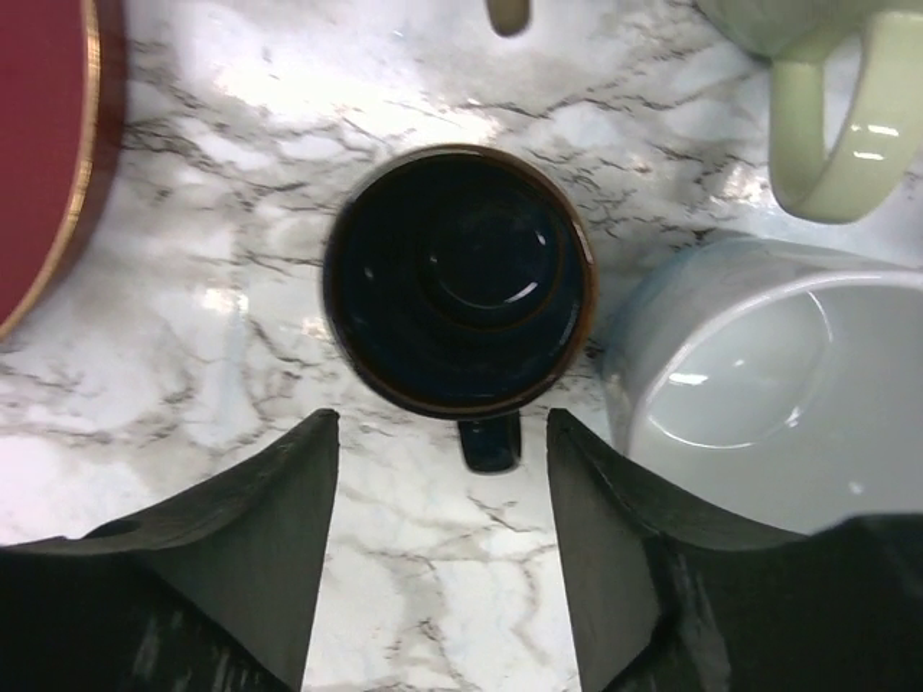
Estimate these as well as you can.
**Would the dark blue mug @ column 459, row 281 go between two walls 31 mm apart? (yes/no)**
No

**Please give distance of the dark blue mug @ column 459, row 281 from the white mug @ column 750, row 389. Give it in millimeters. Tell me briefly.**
I get 113 mm.

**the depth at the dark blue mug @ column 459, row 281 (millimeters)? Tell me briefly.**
199 mm or so.

